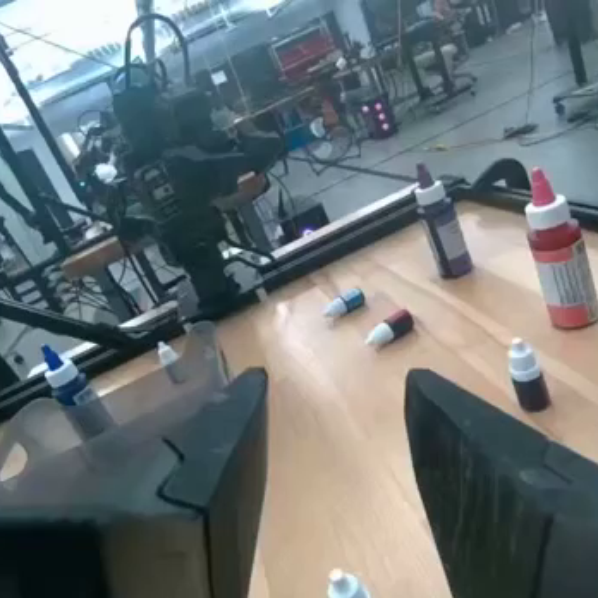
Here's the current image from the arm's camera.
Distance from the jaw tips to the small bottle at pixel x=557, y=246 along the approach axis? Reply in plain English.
27.7 centimeters or so.
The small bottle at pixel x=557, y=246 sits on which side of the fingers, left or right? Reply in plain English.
Right, that's it.
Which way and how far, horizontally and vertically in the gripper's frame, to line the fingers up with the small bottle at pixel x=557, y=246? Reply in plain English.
Move 17.2 centimeters to the right and 3.8 centimeters down.
